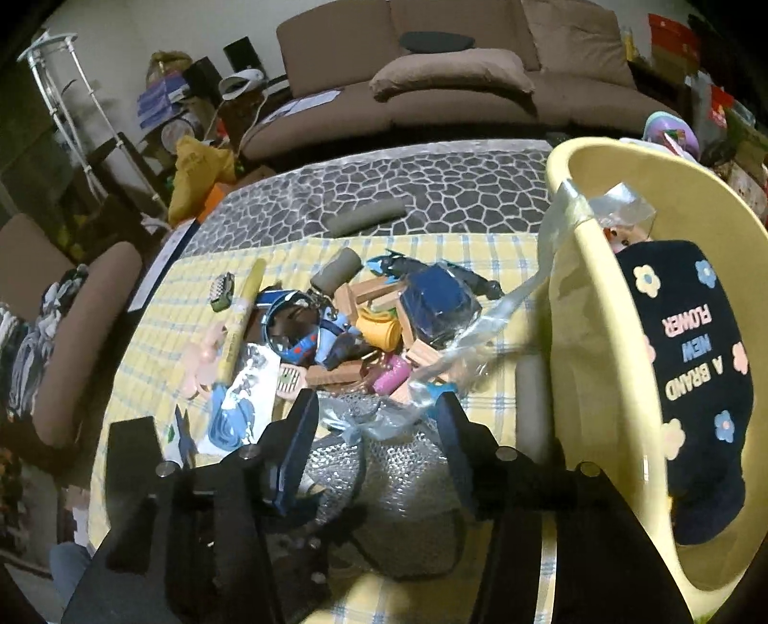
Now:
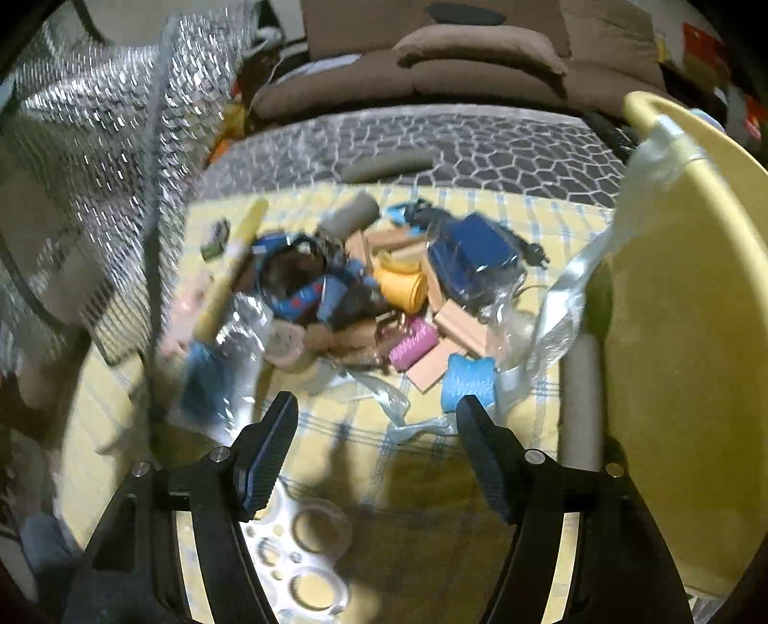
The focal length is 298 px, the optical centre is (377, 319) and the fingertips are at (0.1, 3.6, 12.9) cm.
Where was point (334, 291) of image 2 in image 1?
[327, 339]
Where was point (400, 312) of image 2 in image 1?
[380, 351]
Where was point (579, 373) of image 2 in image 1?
[527, 388]
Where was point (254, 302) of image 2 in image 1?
[263, 350]
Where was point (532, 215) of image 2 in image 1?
[493, 252]
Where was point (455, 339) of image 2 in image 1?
[424, 370]
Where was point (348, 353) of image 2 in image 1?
[341, 386]
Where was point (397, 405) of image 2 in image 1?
[381, 422]
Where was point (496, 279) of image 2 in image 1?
[453, 319]
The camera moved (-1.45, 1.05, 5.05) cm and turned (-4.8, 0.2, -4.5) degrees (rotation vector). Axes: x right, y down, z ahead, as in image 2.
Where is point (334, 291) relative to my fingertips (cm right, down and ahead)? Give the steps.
Match in image 1: (327, 339)
Lens distortion: too large to triangulate
Depth ≈ 17.3 cm
Right of the camera = (x − centre x) × depth / focal length = (334 − 377) × 17.3 / 298 = -2.5 cm
Down from the camera = (y − centre y) × depth / focal length = (291 − 319) × 17.3 / 298 = -1.6 cm
From the fingertips = (right, down, depth) − fingertips = (-2.5, -1.6, 17.3) − (0.1, 3.6, 12.9) = (-2.6, -5.2, 4.4) cm
Would the fingertips close on that exact spot? no
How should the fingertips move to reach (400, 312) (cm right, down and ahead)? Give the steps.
Match in image 1: (380, 351)
Lens distortion: small
Corrected for the turn = (380, 351) rotated by (4.8, -0.2, 4.5) degrees = (377, 326)
Shift in x = 377 − 400 = -23 px
Pixels from centre = 377 − 377 = 0 px
Depth = (focal length × move right − pixels from centre × move ahead) / shift = (298 × (-1.45) − 0 × 5.05) / (-23) = (-432.1 − 0) / (-23) = -432.1 / (-23) = 18.8 cm
Right of the camera = (x − centre x) × depth / focal length = (400 − 377) × 18.8 / 298 = 1.5 cm
Down from the camera = (y − centre y) × depth / focal length = (312 − 319) × 18.8 / 298 = -0.4 cm
From the fingertips = (right, down, depth) − fingertips = (1.5, -0.4, 18.8) − (0.1, 3.6, 12.9) = (1.4, -4.0, 5.9) cm
Would the fingertips close on that exact spot? no
